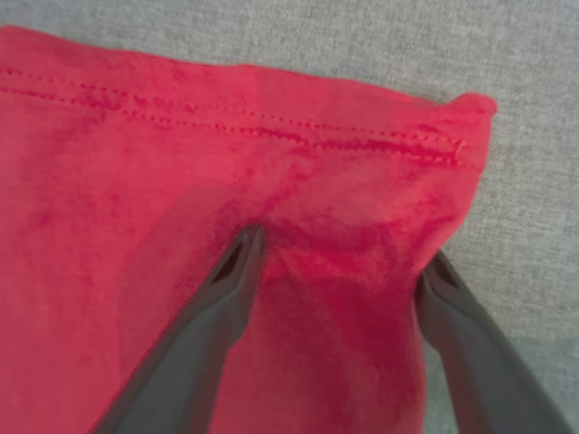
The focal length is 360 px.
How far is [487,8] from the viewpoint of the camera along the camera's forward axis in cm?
8.6

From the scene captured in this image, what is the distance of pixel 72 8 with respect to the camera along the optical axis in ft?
0.33

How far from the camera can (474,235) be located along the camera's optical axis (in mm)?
91

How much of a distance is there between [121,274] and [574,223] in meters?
0.12

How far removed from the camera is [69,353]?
0.10 metres

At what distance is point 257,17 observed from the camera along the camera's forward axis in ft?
0.31

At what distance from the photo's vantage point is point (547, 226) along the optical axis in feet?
0.29

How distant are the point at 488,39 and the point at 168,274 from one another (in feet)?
0.34

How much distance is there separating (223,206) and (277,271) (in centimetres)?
2.3

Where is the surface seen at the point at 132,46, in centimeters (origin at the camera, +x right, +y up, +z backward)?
(-4.3, 4.7, -10.0)

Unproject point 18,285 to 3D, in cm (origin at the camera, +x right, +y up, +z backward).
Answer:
(-7.5, -1.9, -10.5)

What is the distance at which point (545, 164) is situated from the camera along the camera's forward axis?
0.283 feet

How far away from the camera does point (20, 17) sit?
10.3cm

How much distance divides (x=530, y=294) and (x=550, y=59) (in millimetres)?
61

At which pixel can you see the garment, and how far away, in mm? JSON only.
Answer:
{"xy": [144, 182], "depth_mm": 100}
